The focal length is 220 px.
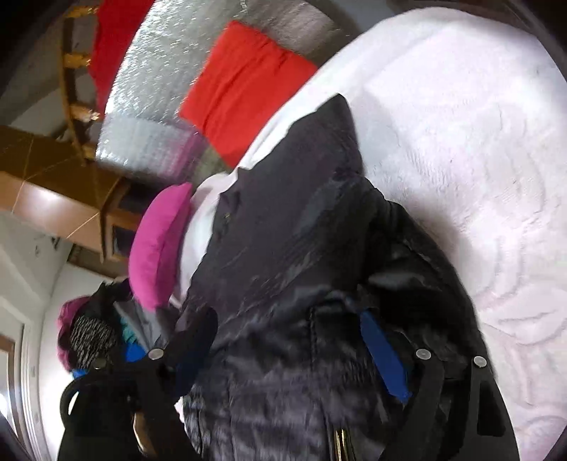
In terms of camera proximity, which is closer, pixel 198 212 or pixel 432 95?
pixel 432 95

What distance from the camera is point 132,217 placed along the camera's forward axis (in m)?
0.80

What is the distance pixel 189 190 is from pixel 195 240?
12.7cm

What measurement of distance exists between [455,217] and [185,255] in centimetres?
58.4

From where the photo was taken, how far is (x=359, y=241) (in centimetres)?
12.7

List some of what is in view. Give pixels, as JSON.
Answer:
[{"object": "white spread", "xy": [478, 160]}]

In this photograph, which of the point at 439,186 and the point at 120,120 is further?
the point at 120,120

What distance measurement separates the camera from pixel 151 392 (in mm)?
49

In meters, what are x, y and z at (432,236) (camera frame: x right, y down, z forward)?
(0.084, -0.008, 0.106)

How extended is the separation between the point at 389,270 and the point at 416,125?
0.12m

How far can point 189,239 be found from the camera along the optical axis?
0.53 meters

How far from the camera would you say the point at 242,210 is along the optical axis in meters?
0.31

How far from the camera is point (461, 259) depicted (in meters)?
0.09

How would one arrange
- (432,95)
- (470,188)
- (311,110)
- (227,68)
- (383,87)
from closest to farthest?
(470,188), (432,95), (383,87), (311,110), (227,68)

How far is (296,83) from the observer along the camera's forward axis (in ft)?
1.37

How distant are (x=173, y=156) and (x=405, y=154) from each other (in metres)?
0.94

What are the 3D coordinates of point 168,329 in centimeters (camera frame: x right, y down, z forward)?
(-29.5, 19.8, 46.1)

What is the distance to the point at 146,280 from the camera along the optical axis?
494 mm
